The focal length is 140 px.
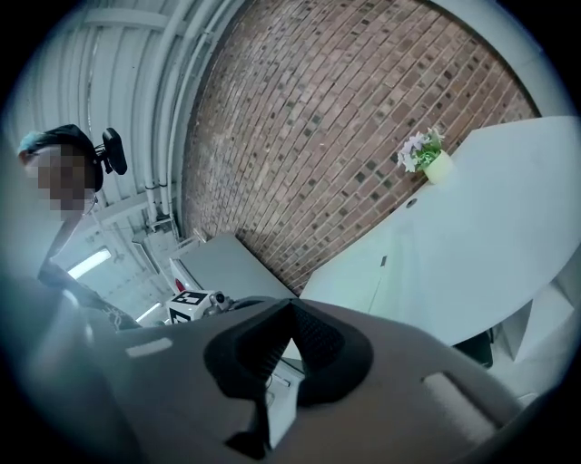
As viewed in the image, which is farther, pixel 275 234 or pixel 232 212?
pixel 232 212

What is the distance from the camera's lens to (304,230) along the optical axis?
2.852 feet

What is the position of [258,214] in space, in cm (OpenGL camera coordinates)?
(-23.0, 12.8, -100.7)

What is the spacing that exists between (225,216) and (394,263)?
129.3cm

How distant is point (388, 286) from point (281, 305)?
1.098ft

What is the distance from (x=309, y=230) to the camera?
855 mm

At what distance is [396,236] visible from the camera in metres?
0.41

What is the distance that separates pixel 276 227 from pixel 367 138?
0.76m

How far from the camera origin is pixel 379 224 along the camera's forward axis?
60.6 cm

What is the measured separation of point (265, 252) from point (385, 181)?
983 mm

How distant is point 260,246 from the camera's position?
1145mm

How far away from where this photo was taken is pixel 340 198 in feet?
2.23

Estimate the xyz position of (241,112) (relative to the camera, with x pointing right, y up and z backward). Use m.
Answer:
(-0.307, 0.778, -0.703)

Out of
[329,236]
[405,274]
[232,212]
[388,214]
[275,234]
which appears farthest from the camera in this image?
[232,212]

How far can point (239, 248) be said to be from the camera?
1115mm

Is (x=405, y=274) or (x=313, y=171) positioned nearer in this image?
(x=405, y=274)

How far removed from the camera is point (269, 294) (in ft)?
3.27
